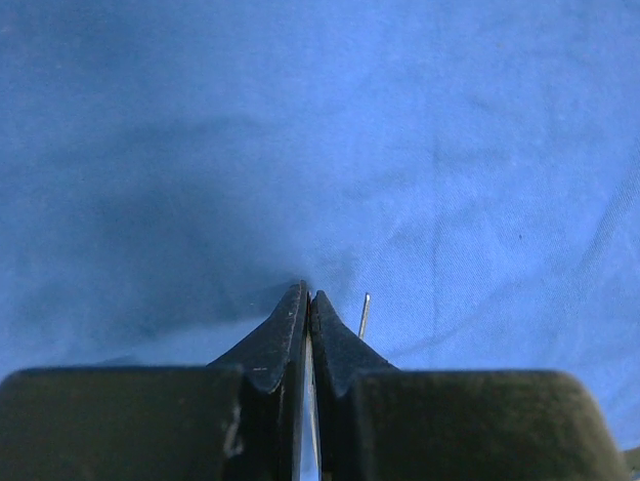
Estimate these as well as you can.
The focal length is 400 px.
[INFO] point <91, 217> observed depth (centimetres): 12.0
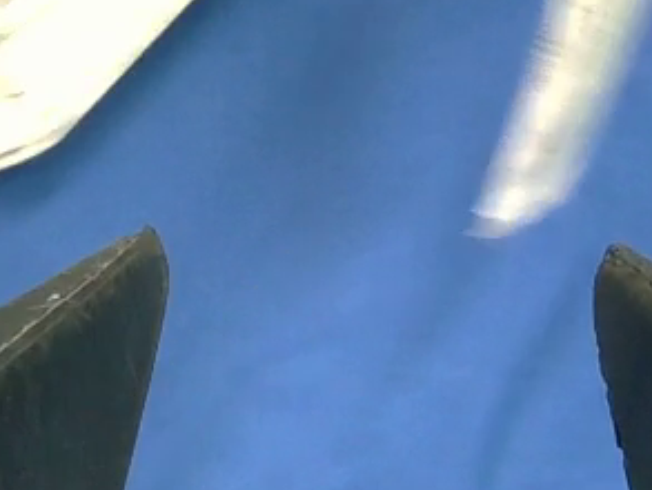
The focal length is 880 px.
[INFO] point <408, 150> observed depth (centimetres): 37.7
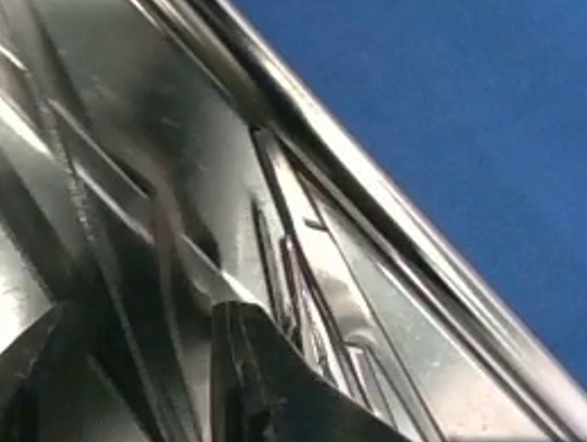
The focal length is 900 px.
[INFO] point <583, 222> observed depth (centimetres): 17.4
